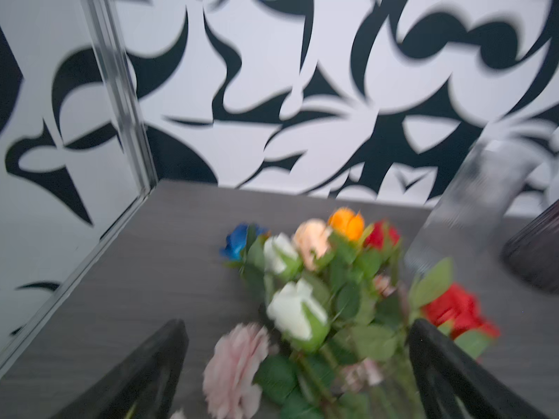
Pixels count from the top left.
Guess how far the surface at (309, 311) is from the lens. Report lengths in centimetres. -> approximately 22.3 centimetres
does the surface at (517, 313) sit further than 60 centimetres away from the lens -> no
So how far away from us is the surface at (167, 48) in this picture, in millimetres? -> approximately 419 millimetres
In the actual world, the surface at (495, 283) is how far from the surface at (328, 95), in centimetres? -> approximately 42.6 centimetres
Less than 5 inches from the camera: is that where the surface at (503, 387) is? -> yes
